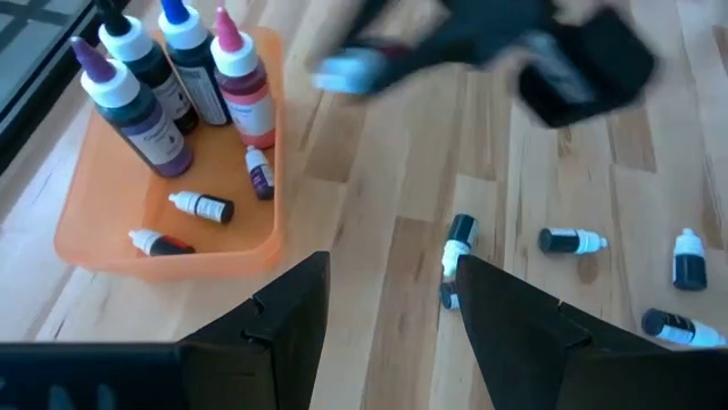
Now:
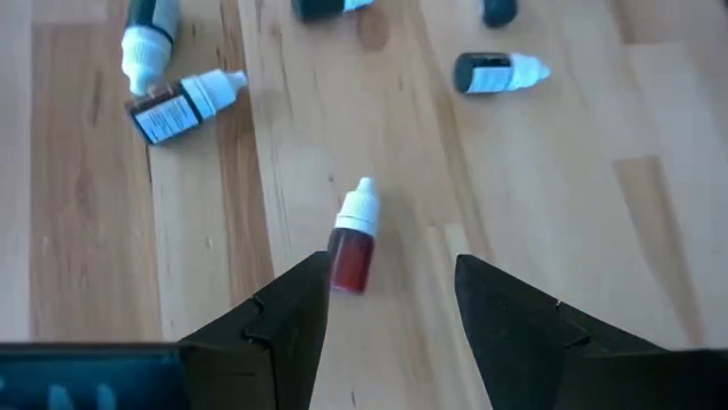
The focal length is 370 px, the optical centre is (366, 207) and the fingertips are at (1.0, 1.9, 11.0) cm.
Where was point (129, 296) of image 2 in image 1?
[413, 393]
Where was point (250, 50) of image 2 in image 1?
[508, 263]
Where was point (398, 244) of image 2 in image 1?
out of view
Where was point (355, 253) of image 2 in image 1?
out of view
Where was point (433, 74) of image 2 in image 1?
[627, 313]
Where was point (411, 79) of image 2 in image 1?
[609, 312]
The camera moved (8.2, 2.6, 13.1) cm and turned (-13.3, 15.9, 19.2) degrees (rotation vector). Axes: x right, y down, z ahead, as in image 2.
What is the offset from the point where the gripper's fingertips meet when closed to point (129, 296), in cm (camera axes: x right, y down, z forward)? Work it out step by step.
Match in image 1: (413, 393)
Lens distortion: small
Corrected for the turn = (413, 393) rotated by (13.3, -15.9, -19.2) degrees = (351, 288)
Disparity in x = 351 - 129 = 222 px
Pixels from centre = 351 - 366 = -15 px
Depth = (focal length · move right - pixels from centre · move ahead) / disparity = (370 · 8.2 - (-15) · 13.1) / 222 = (3034 - (-196.5)) / 222 = 3230.5 / 222 = 14.6 cm
Right of the camera = (x - centre x) · depth / focal length = (129 - 366) · 14.6 / 370 = -9.4 cm
Down from the camera = (y - centre y) · depth / focal length = (296 - 207) · 14.6 / 370 = 3.5 cm
From the fingertips = (right, down, depth) - fingertips = (-9.4, 3.5, 14.6) - (1.0, 1.9, 11.0) = (-10.4, 1.6, 3.6) cm
Would the fingertips close on that exact spot? no
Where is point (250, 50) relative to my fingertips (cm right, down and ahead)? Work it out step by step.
Match in image 1: (508, 263)
Lens distortion: small
Corrected for the turn = (508, 263) rotated by (13.3, -15.9, -19.2) degrees = (396, 147)
Disparity in x = 396 - 250 = 146 px
Pixels from centre = 396 - 366 = 30 px
Depth = (focal length · move right - pixels from centre · move ahead) / disparity = (370 · 8.2 - 30 · 13.1) / 146 = (3034 - 393) / 146 = 2641 / 146 = 18.1 cm
Right of the camera = (x - centre x) · depth / focal length = (250 - 366) · 18.1 / 370 = -5.7 cm
Down from the camera = (y - centre y) · depth / focal length = (50 - 207) · 18.1 / 370 = -7.7 cm
From the fingertips = (right, down, depth) - fingertips = (-5.7, -7.7, 18.1) - (1.0, 1.9, 11.0) = (-6.7, -9.6, 7.1) cm
Would the fingertips close on that exact spot? no
